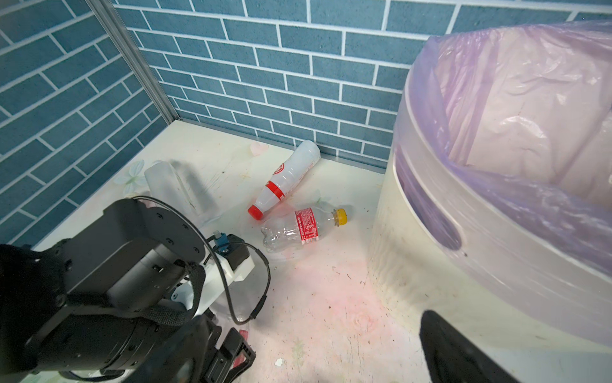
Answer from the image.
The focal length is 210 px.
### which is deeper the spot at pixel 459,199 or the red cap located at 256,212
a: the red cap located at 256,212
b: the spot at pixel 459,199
a

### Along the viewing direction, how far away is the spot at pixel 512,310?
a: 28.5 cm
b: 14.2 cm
b

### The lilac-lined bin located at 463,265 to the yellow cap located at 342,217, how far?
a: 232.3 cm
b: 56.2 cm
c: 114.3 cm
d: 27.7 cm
d

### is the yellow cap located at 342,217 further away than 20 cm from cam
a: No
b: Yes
b

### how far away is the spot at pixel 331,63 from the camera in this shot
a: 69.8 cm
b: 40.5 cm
b

